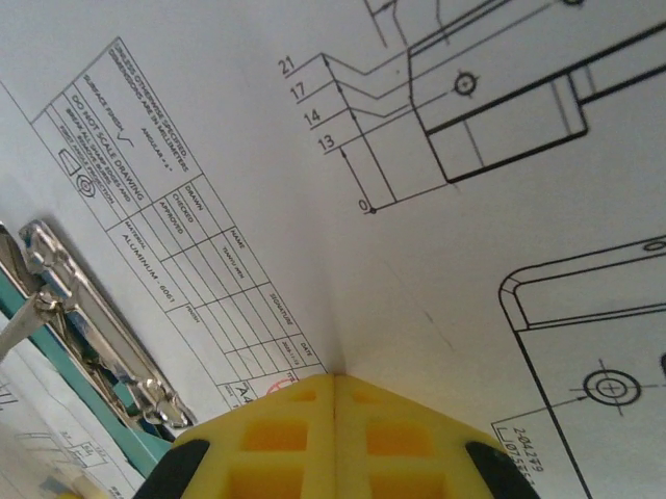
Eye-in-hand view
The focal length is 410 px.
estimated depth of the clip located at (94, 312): 10.8 cm
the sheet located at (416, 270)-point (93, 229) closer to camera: the sheet located at (416, 270)
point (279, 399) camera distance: 7.8 cm
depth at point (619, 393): 6.5 cm
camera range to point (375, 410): 7.4 cm
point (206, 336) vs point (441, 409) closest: point (441, 409)
